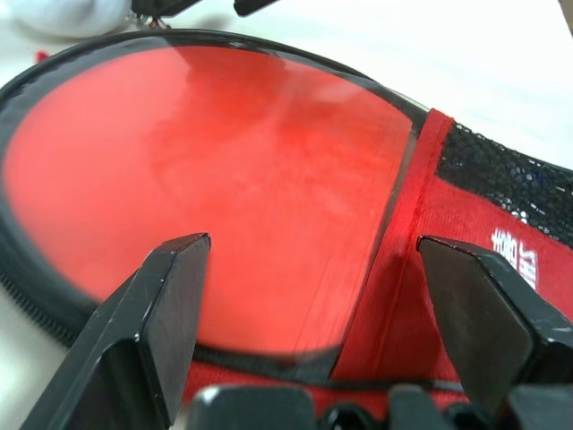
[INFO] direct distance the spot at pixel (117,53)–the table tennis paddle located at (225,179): 8.3 cm
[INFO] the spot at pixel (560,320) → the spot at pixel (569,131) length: 21.7 cm
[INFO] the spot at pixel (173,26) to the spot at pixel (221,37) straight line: 5.9 cm
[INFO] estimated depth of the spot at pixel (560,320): 6.2 cm
